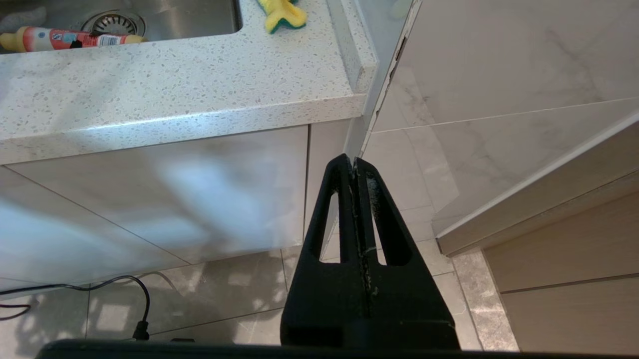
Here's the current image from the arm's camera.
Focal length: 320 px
Q1. Where in the image can you see the tiled floor?
A1. x=239, y=294

